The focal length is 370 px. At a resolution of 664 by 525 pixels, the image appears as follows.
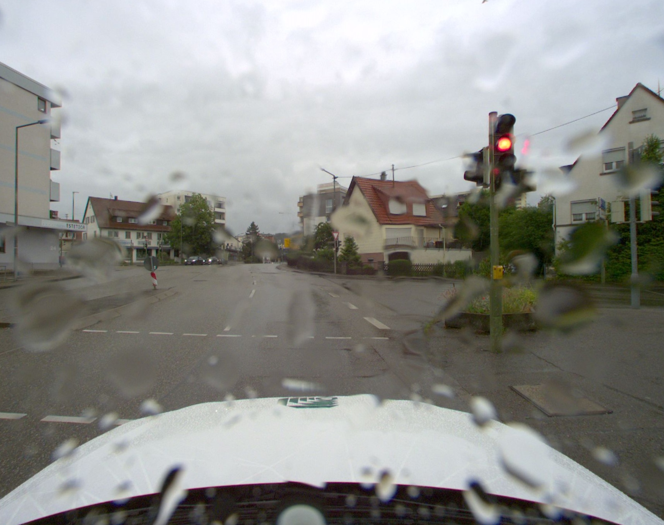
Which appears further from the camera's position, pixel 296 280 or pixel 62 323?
pixel 296 280

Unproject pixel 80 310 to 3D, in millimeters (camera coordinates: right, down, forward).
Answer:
(-6228, 1164, 8719)

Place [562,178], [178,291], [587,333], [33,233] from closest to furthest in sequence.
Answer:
[587,333]
[178,291]
[562,178]
[33,233]

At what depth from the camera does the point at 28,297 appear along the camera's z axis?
40.9 ft

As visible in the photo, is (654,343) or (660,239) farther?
(660,239)

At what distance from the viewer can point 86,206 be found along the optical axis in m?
69.1

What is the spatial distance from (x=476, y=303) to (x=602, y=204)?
55.6 feet

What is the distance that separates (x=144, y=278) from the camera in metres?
14.0

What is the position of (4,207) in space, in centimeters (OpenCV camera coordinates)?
(-2437, -404, 2562)

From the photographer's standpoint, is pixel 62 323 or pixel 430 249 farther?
pixel 430 249

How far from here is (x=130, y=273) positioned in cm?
1372

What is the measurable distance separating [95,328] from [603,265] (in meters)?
23.3

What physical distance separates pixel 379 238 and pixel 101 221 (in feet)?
191

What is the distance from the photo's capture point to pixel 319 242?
1673 inches

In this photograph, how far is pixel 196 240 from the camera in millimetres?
69947

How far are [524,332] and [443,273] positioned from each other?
1983 centimetres

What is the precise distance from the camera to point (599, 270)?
21.0m

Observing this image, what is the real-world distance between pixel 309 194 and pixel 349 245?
34.0m

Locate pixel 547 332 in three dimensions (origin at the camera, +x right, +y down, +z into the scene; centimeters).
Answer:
(371, 120, 684)

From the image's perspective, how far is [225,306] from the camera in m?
11.0

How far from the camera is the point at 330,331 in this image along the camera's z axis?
768 centimetres

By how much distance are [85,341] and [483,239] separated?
39.8 metres

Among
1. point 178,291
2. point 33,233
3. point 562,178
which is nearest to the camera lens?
point 178,291
